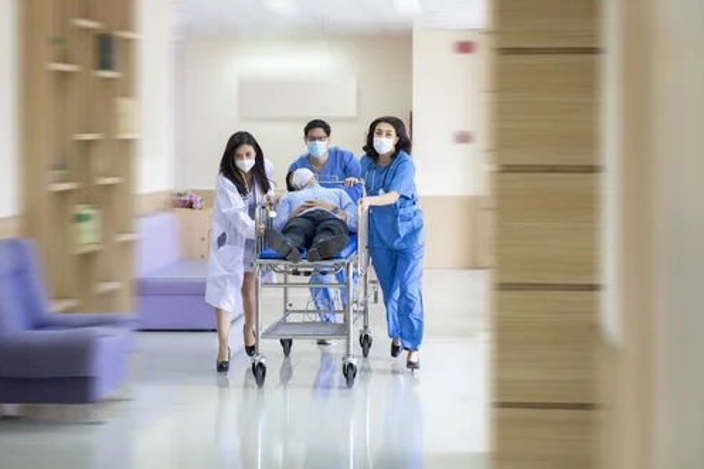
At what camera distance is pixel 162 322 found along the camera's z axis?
9657 millimetres

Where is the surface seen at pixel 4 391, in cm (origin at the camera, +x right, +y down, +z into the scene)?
(-170, 77, 635)

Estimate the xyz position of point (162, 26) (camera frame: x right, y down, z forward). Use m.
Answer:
(-1.65, -1.81, 11.31)

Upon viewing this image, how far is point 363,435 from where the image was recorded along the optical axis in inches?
247

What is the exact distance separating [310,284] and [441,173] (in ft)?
22.8

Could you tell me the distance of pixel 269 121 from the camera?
14945mm

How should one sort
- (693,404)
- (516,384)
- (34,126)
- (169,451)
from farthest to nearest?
(34,126)
(169,451)
(516,384)
(693,404)

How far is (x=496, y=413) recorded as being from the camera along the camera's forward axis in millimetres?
4067

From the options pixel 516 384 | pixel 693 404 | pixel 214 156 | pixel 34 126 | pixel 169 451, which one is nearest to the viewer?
pixel 693 404

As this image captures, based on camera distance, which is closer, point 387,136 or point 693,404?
point 693,404

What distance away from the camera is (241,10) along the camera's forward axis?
12.4 meters

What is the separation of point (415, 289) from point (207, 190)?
7.24m

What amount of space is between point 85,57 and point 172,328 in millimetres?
2373

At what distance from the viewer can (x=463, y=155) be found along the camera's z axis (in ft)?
47.1

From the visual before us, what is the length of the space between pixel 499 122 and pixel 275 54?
36.5 ft

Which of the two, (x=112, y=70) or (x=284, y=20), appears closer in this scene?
(x=112, y=70)

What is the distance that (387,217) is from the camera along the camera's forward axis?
8.07m

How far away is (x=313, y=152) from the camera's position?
8578 mm

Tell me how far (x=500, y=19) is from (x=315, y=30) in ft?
34.9

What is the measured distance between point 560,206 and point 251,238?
3.93 m

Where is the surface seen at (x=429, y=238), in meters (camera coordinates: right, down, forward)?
(0.88, 0.05, 14.65)

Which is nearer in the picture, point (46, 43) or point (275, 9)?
point (46, 43)

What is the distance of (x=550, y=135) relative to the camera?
4.00 meters
